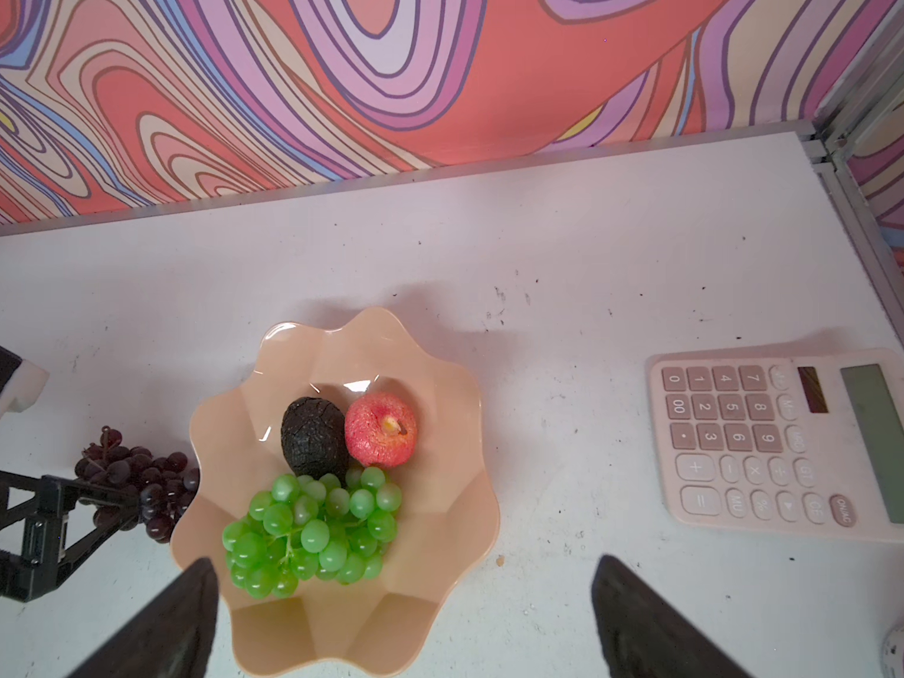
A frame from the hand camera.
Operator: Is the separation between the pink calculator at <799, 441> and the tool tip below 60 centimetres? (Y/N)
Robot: Y
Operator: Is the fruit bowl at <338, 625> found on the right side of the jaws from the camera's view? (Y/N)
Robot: N
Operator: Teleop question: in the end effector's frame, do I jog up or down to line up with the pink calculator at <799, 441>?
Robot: down
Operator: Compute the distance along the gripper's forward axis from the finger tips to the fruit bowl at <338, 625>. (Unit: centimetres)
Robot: 11.3 centimetres
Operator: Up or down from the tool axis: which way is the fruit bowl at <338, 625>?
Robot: down
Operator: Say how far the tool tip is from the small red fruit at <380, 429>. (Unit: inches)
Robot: 8.9 inches
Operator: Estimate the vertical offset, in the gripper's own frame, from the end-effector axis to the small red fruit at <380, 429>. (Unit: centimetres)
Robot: 10.6 centimetres down
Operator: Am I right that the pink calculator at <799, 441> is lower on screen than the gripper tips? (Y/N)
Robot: N
